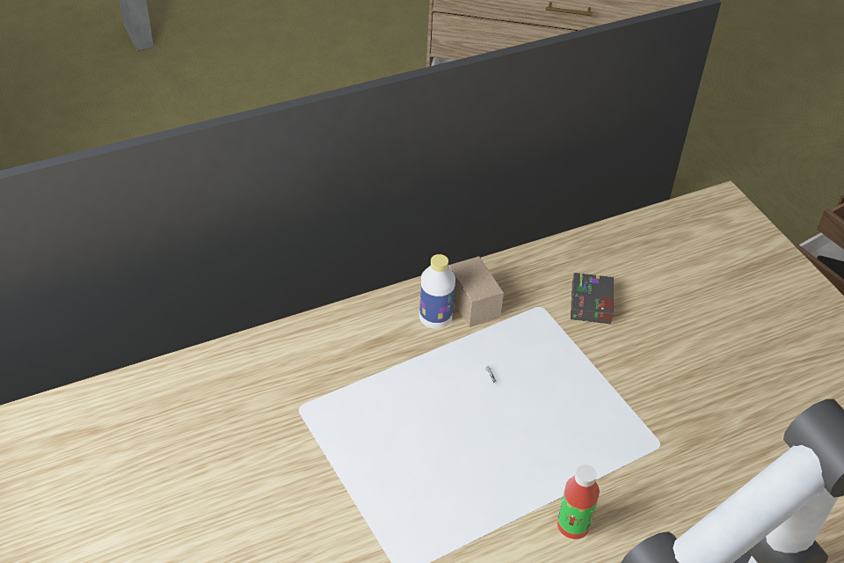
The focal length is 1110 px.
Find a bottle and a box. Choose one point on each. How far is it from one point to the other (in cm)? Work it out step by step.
Bottle: pixel (437, 293), depth ≈ 194.3 cm
Box: pixel (476, 292), depth ≈ 198.1 cm
Difference in the image plane ≈ 7.1 cm
Depth difference = 198.1 − 194.3 = 3.8 cm
Straight-line distance = √(difference in the image plane² + depth difference²) = √(7.1² + 3.8²) = 8.1 cm
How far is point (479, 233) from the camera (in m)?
2.370
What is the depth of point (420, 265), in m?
2.357
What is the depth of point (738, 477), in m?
1.809
